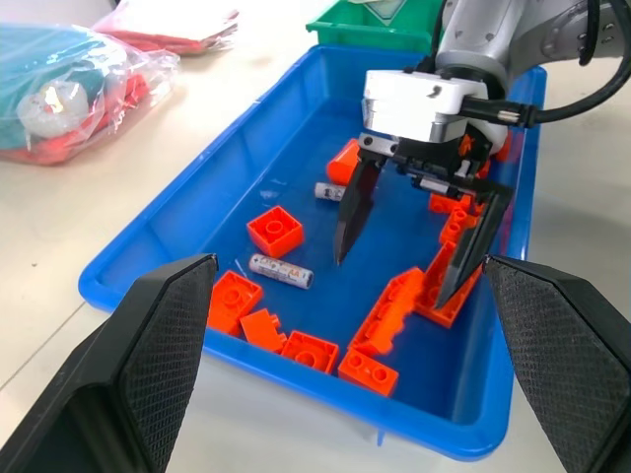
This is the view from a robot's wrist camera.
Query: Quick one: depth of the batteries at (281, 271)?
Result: approximately 26.4 centimeters
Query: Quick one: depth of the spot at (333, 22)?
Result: approximately 45.1 centimeters
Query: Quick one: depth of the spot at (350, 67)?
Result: approximately 40.7 centimeters
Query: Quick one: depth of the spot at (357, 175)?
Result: approximately 26.2 centimeters
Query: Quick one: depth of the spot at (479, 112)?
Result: approximately 18.1 centimeters
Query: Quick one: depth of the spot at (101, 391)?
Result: approximately 5.6 centimeters
